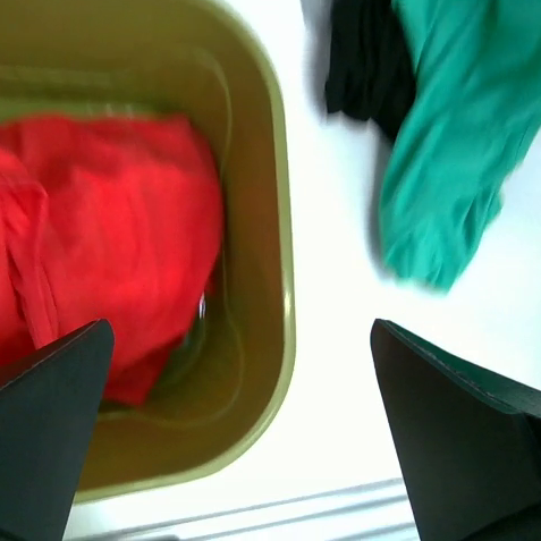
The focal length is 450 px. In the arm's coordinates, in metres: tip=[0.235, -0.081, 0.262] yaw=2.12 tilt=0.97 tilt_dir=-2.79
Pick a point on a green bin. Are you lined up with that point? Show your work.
Green bin: pixel (11, 56)
Where the gripper would land if lowered vertically: (175, 313)
Offset right in the image ≈ -0.109 m
Offset up in the image ≈ 0.169 m
Image right, in the arm's axes = (cos(yaw), sin(yaw)) = (cos(2.12), sin(2.12)) = (-0.522, 0.853)
Image up, in the arm's axes = (-sin(yaw), cos(yaw)) = (-0.853, -0.522)
Move = offset right * image right + offset up * image up = -0.109 * (-0.522, 0.853) + 0.169 * (-0.853, -0.522) = (-0.087, -0.181) m
New position = tip + move = (0.235, -0.081) + (-0.087, -0.181) = (0.148, -0.262) m
Length of the move = sqrt((-0.087)^2 + (-0.181)^2) = 0.201 m
Lined up (within 0.02 m)? 0.201 >= 0.02, so no
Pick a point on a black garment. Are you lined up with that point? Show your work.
Black garment: pixel (370, 84)
Where the gripper would land if lowered vertically: (175, 313)
Offset right in the image ≈ 0.190 m
Offset up in the image ≈ 0.215 m
Image right, in the arm's axes = (cos(yaw), sin(yaw)) = (cos(2.12), sin(2.12)) = (-0.522, 0.853)
Image up, in the arm's axes = (-sin(yaw), cos(yaw)) = (-0.853, -0.522)
Move = offset right * image right + offset up * image up = 0.190 * (-0.522, 0.853) + 0.215 * (-0.853, -0.522) = (-0.283, 0.050) m
New position = tip + move = (0.235, -0.081) + (-0.283, 0.050) = (-0.048, -0.031) m
Length of the move = sqrt((-0.283)^2 + 0.050^2) = 0.287 m
Lined up (within 0.02 m)? 0.287 >= 0.02, so no
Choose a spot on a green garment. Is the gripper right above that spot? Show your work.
Green garment: pixel (498, 59)
Where the gripper would land if lowered vertically: (175, 313)
Offset right in the image ≈ 0.293 m
Offset up in the image ≈ 0.229 m
Image right, in the arm's axes = (cos(yaw), sin(yaw)) = (cos(2.12), sin(2.12)) = (-0.522, 0.853)
Image up, in the arm's axes = (-sin(yaw), cos(yaw)) = (-0.853, -0.522)
Move = offset right * image right + offset up * image up = 0.293 * (-0.522, 0.853) + 0.229 * (-0.853, -0.522) = (-0.348, 0.130) m
New position = tip + move = (0.235, -0.081) + (-0.348, 0.130) = (-0.113, 0.049) m
Length of the move = sqrt((-0.348)^2 + 0.130^2) = 0.371 m
Lined up (within 0.02 m)? 0.371 >= 0.02, so no
